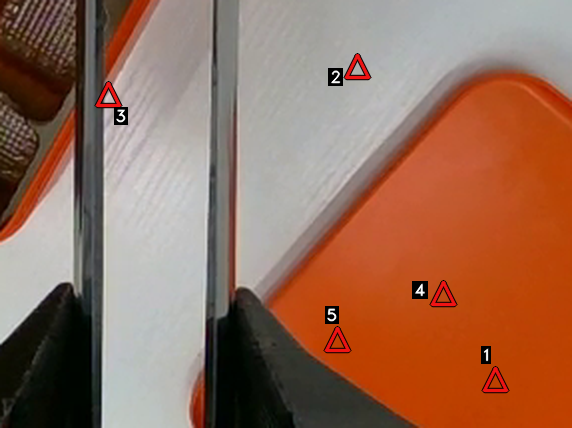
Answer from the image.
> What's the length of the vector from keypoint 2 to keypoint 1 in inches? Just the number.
5.2
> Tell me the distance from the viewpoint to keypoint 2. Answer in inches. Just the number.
10.9
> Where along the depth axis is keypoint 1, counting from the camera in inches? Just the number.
12.4
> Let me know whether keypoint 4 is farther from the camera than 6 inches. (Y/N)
Y
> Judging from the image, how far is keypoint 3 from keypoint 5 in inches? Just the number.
5.0
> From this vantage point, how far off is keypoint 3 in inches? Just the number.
10.8
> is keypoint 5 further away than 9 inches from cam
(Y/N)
Y
